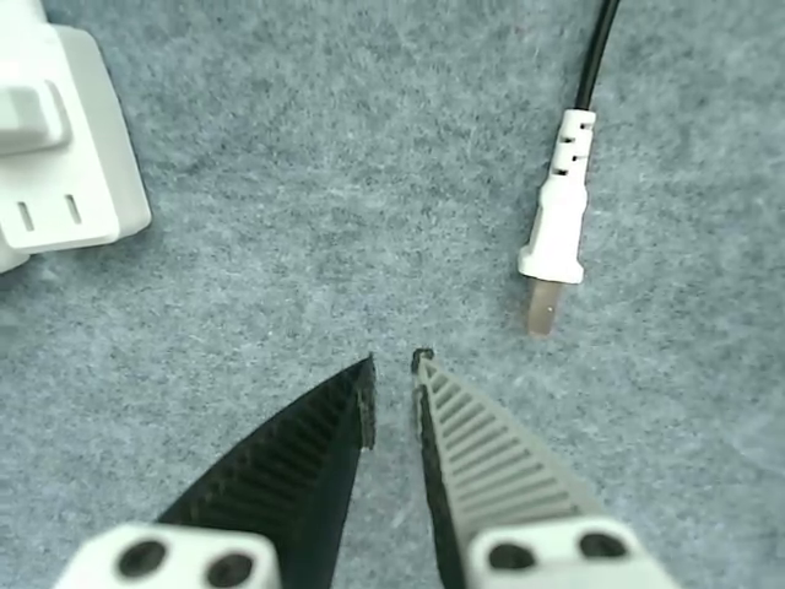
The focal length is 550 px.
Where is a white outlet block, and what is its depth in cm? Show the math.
Location: (60, 158)
Edge pixels: (76, 30), (76, 247)
Size in pixels = 247 − 30 = 217 px
Real size ≈ 4.9 cm
Distance = focal length × real size ÷ size in pixels = 550 × 4.9 ÷ 217 = 12.4 cm
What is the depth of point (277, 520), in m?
0.083
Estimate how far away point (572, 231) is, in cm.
12.6
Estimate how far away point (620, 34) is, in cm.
12.5
